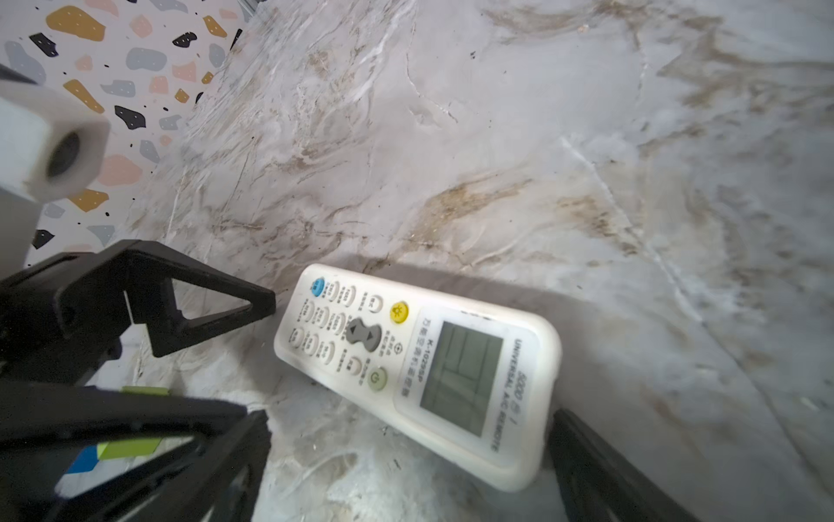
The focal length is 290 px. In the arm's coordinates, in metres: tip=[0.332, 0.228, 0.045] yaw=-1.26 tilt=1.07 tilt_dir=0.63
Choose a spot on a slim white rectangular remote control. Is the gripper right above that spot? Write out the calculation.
Slim white rectangular remote control: pixel (447, 363)
Spot straight below the gripper: (420, 426)
Error right in the image ≈ 0.012 m
Error up in the image ≈ 0.018 m
Image right, in the arm's axes = (cos(yaw), sin(yaw)) = (cos(-1.26), sin(-1.26)) = (0.306, -0.952)
Image up, in the arm's axes = (-sin(yaw), cos(yaw)) = (0.952, 0.306)
Move = error right × image right + error up × image up = 0.012 × (0.306, -0.952) + 0.018 × (0.952, 0.306) = (0.021, -0.006) m
Target = tip + move = (0.332, 0.228) + (0.021, -0.006) = (0.353, 0.222) m
Distance to move = √(0.021² + (-0.006)²) = 0.022 m
Lined up (within 0.02 m)? 0.022 ≥ 0.02, so no
